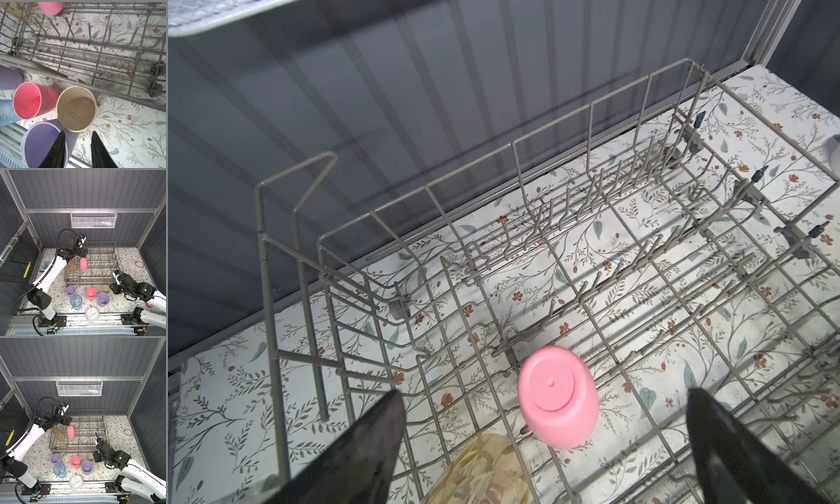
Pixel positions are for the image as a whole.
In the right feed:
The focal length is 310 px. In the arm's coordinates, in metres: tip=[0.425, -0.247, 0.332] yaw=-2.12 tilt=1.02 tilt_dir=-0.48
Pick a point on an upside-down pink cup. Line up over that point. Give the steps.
Upside-down pink cup: at (557, 395)
Where the gripper would land: (565, 423)
Error right in the image ≈ -0.005 m
Error up in the image ≈ 0.018 m
Image right, in the arm's axes = (cos(yaw), sin(yaw)) = (cos(-2.12), sin(-2.12)) = (-0.522, -0.853)
Image up, in the arm's axes = (-sin(yaw), cos(yaw)) = (0.853, -0.522)
Move = error right · image right + error up · image up = -0.005 · (-0.522, -0.853) + 0.018 · (0.853, -0.522) = (0.018, -0.005) m
New position = tip + move = (0.425, -0.247) + (0.018, -0.005) = (0.443, -0.252) m
Length of the move = √(0.018² + (-0.005)²) = 0.019 m
Lined up already (within 0.02 m)? 0.019 < 0.02, so yes
